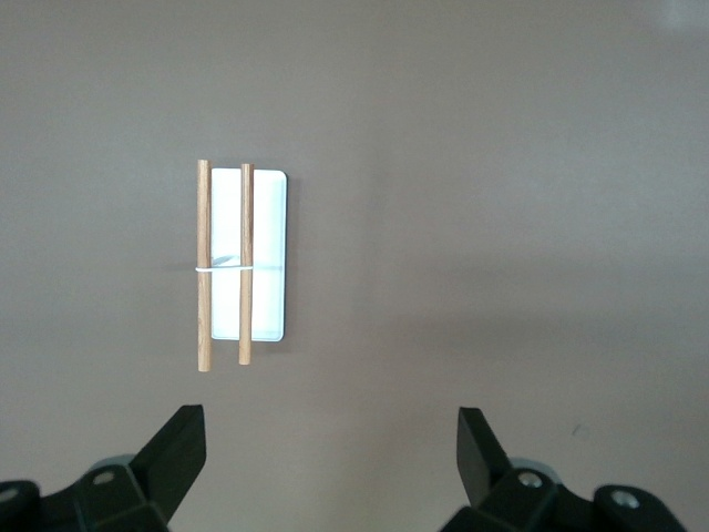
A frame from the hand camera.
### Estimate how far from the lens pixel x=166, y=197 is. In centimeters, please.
approximately 60.1 centimeters

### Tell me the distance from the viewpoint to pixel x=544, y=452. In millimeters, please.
approximately 651 millimeters

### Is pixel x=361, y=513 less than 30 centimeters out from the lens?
no

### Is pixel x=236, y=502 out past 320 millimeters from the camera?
yes

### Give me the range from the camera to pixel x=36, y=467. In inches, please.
approximately 25.2 inches

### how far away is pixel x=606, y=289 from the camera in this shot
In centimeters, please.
approximately 62.4 centimeters

